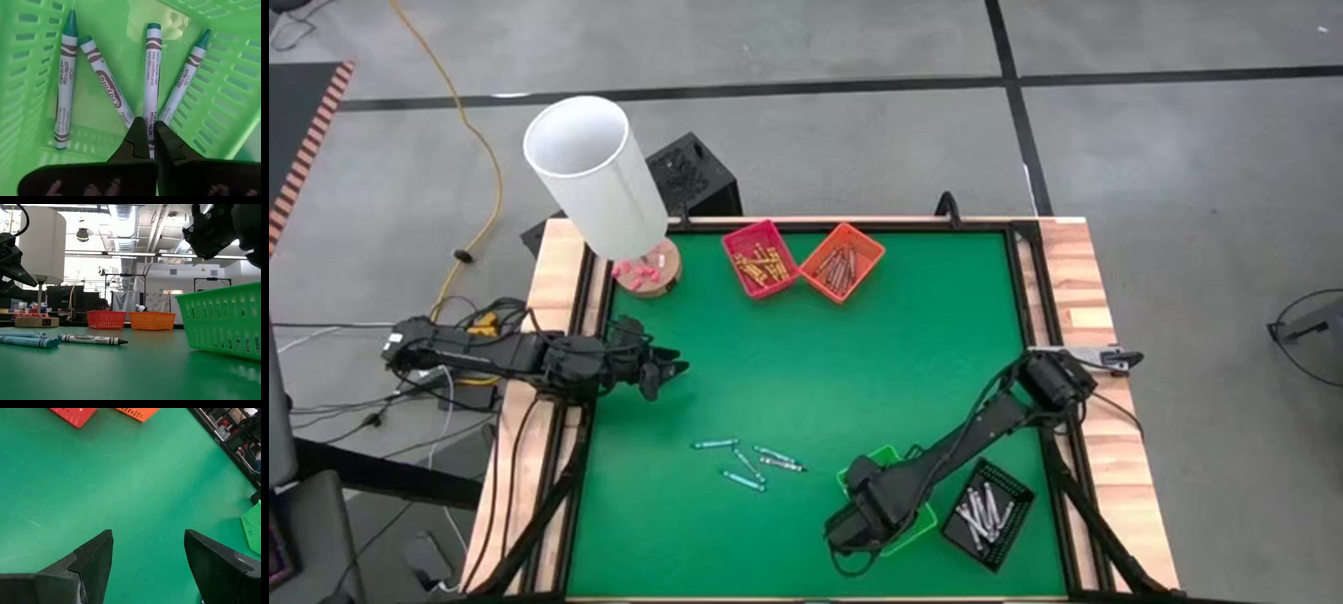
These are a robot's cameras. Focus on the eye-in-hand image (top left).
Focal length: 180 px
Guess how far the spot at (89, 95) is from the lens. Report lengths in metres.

0.122 m

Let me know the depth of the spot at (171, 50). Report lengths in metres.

0.118 m

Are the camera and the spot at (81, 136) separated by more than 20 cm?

no

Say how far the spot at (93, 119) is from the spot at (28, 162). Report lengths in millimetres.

53 mm

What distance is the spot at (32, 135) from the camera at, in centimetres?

11.9 cm

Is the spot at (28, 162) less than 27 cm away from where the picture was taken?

yes

